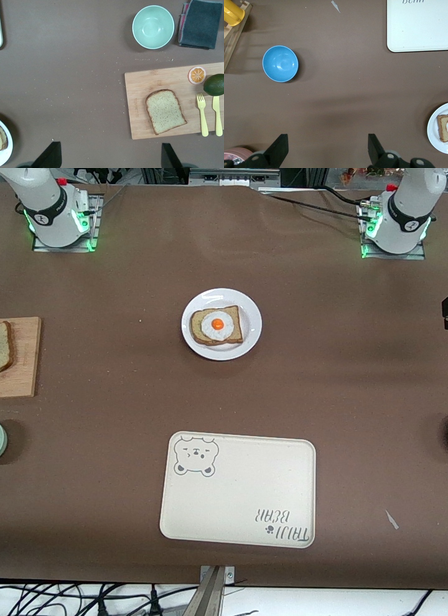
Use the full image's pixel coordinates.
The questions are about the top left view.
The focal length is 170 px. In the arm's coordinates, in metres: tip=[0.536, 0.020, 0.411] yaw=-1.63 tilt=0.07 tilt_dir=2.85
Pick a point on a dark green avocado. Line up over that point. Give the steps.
Dark green avocado: pixel (218, 84)
Where the gripper would land: (121, 80)
Error right in the image ≈ 0.285 m
Error up in the image ≈ -0.002 m
Image right, in the arm's axes = (cos(yaw), sin(yaw)) = (cos(-1.63), sin(-1.63)) = (-0.059, -0.998)
Image up, in the arm's axes = (-sin(yaw), cos(yaw)) = (0.998, -0.059)
Move = error right × image right + error up × image up = 0.285 × (-0.059, -0.998) + (-0.002) × (0.998, -0.059) = (-0.019, -0.284) m
New position = tip + move = (0.536, 0.020) + (-0.019, -0.284) = (0.517, -0.264) m
Distance to move = √((-0.019)² + (-0.284)²) = 0.285 m
Lined up before moving (within 0.02 m)? 0.285 ≥ 0.02, so no
